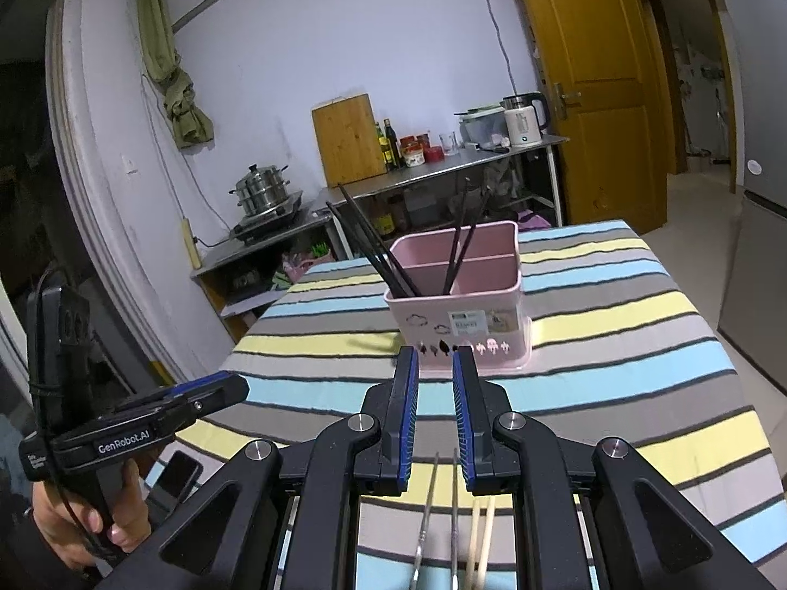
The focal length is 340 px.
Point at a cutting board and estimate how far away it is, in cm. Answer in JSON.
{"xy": [345, 130], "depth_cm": 155.2}
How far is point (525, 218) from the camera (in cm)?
150.1
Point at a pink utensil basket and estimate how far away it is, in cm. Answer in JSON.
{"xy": [481, 314], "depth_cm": 33.3}
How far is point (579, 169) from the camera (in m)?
1.552
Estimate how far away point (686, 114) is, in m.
2.380
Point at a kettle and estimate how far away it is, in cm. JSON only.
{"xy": [523, 123], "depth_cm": 130.9}
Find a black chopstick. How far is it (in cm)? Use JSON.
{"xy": [367, 226], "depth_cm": 37.1}
